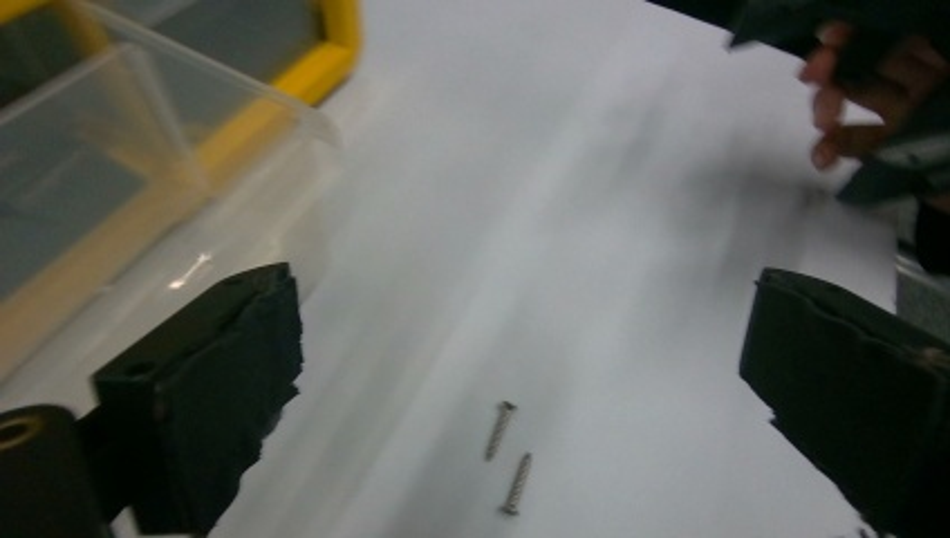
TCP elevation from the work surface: 0.106 metres
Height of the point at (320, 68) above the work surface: 0.023 metres
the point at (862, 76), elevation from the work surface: 0.080 metres
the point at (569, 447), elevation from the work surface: 0.000 metres
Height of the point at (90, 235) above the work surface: 0.044 metres
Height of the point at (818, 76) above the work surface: 0.075 metres
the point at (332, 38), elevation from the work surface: 0.027 metres
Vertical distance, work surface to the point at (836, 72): 0.080 metres
